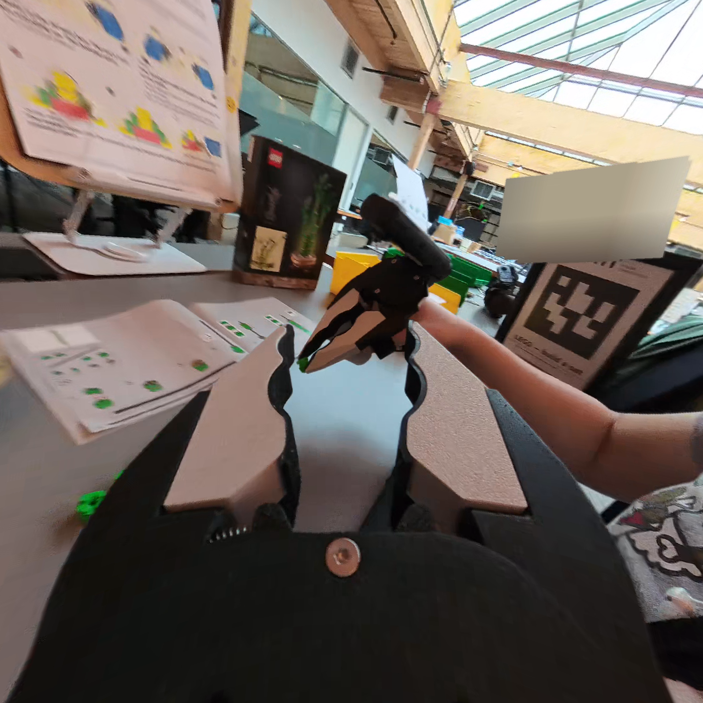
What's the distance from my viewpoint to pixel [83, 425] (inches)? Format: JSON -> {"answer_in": 9.4}
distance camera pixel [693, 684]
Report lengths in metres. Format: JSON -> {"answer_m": 0.153}
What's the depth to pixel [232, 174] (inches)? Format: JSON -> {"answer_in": 22.0}
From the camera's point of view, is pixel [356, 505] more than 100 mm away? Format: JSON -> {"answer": true}
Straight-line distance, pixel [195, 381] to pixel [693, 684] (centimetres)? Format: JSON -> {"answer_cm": 41.1}
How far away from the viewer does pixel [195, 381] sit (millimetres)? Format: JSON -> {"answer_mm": 322}
